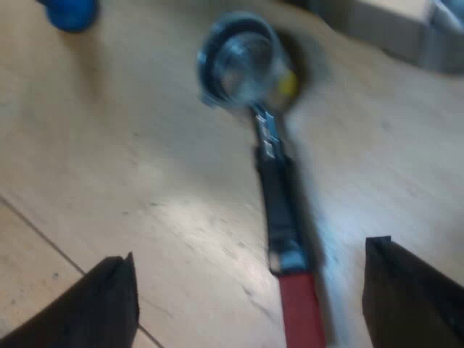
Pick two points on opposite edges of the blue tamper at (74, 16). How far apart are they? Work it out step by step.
Actual span ≈ 4.0 cm
Opposite edges: (47, 16), (96, 16)
Apparent span = 96 - 47 = 49 px
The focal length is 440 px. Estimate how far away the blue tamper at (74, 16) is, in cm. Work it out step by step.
Distance from the camera = focal length × actual span / apparent span = 440 × 4.0 / 49 = 35.9 cm
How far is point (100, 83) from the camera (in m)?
0.372
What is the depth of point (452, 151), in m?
0.263
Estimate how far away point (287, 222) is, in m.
0.270
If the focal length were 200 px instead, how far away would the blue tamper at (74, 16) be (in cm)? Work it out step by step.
Distance from the camera = focal length × actual span / apparent span = 200 × 4.0 / 49 = 16.3 cm
